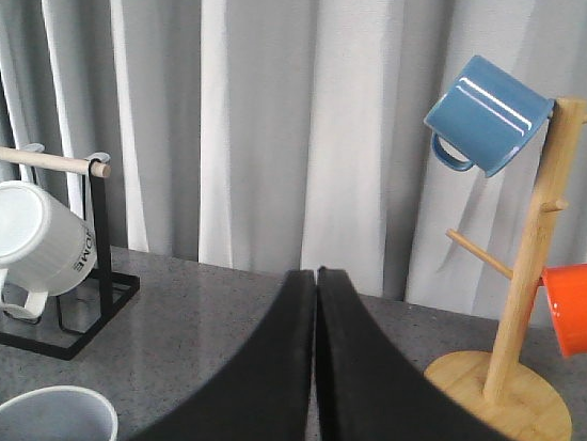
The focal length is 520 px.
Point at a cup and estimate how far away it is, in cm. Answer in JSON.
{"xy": [489, 113], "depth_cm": 37.3}
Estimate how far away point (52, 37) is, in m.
0.616
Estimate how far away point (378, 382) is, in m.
0.072
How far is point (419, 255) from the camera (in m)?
0.617
